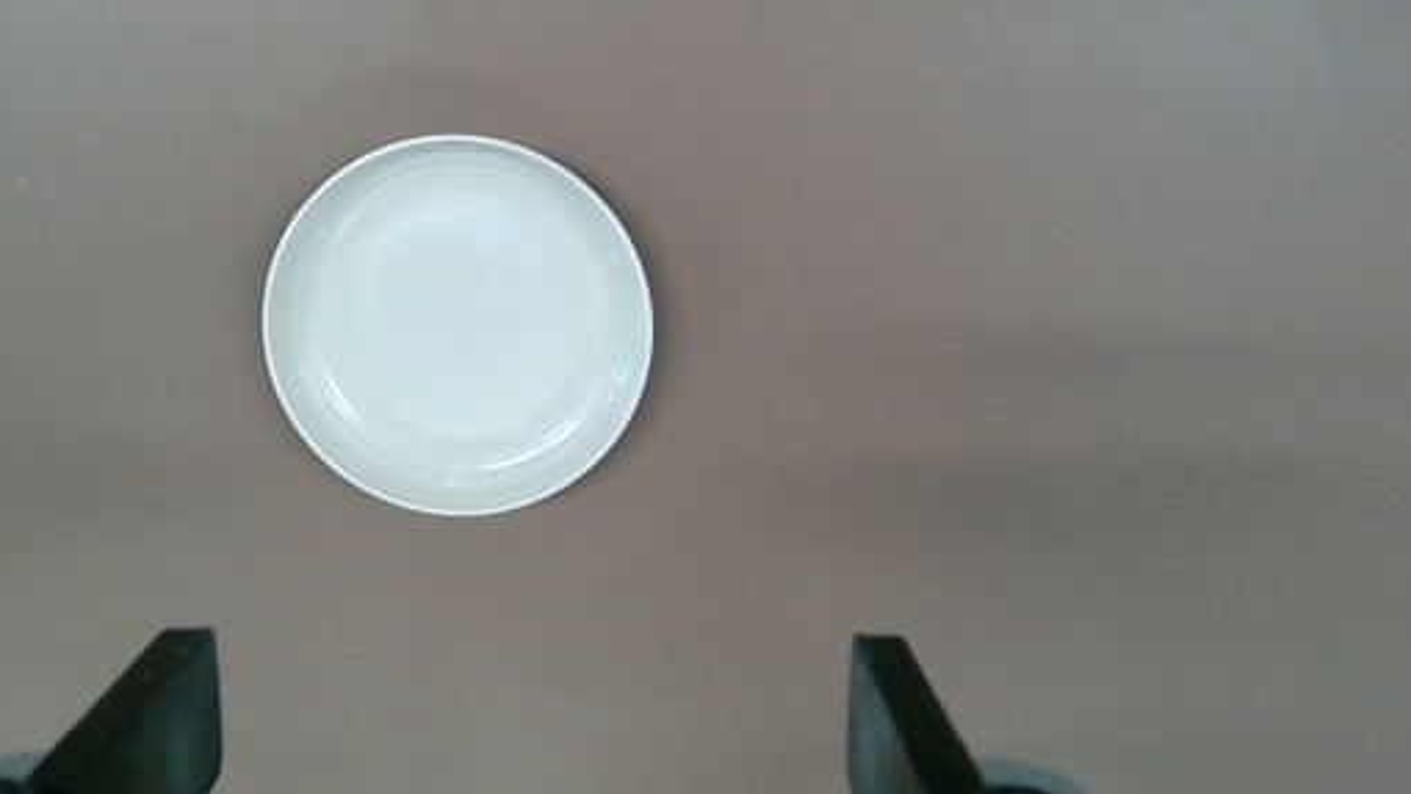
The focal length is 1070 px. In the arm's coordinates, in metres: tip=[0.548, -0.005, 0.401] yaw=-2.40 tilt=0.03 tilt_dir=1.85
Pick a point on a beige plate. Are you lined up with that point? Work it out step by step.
Beige plate: pixel (457, 325)
Going straight down, the gripper lands at: (597, 277)
Error right in the picture ≈ -0.073 m
Error up in the picture ≈ -0.025 m
Picture right, in the arm's axes = (cos(yaw), sin(yaw)) = (cos(-2.40), sin(-2.40)) = (-0.737, -0.675)
Picture up, in the arm's axes = (-sin(yaw), cos(yaw)) = (0.675, -0.737)
Move = error right × picture right + error up × picture up = -0.073 × (-0.737, -0.675) + (-0.025) × (0.675, -0.737) = (0.037, 0.068) m
New position = tip + move = (0.548, -0.005) + (0.037, 0.068) = (0.585, 0.063) m
Length of the move = √(0.037² + 0.068²) = 0.077 m
Lined up (within 0.02 m)? 0.077 ≥ 0.02, so no
